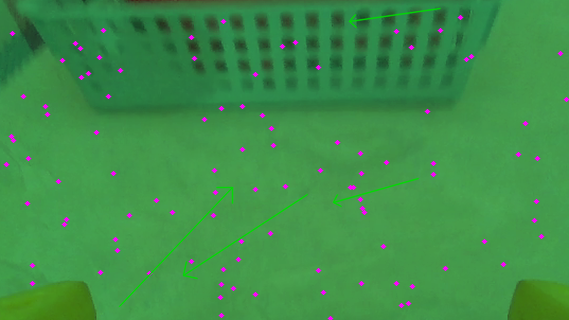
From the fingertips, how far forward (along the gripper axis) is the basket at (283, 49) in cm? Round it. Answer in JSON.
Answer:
{"estimate_cm": 20}
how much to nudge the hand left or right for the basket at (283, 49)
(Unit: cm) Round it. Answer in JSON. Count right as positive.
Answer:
{"right_cm": -1}
